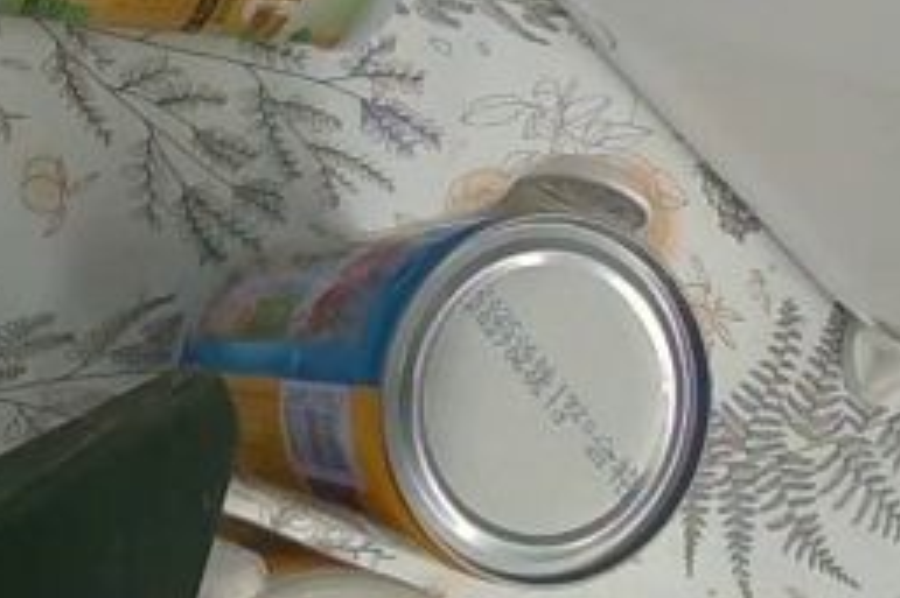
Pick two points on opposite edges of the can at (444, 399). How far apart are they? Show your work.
Actual size: about 5.6 cm
Edge pixels: (444, 225), (444, 561)
Size in pixels = 561 - 225 = 336 px
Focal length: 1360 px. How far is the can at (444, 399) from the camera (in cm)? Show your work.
Depth = focal length * actual size / size in pixels = 1360 * 5.6 / 336 = 22.7 cm
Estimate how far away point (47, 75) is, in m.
0.33
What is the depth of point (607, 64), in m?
0.41
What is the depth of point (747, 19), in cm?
35.3
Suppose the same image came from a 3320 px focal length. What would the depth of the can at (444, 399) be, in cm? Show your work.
Depth = focal length * actual size / size in pixels = 3320 * 5.6 / 336 = 55.3 cm
